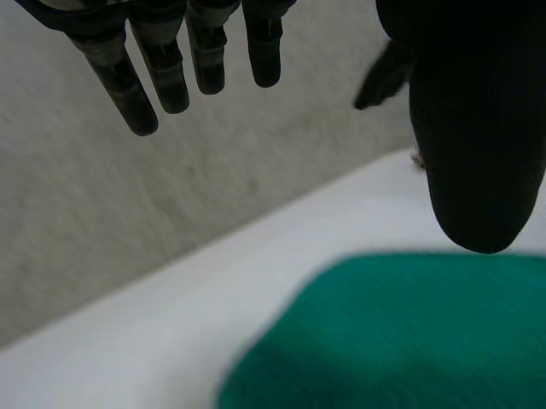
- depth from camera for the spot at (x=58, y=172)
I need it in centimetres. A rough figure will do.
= 54
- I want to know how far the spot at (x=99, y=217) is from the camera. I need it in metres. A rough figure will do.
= 0.57
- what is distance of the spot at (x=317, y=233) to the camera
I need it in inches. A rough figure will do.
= 20
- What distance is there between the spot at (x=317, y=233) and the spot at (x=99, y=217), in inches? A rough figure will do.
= 15
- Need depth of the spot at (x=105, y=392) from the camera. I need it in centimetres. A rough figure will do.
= 30
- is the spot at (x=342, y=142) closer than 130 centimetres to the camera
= yes
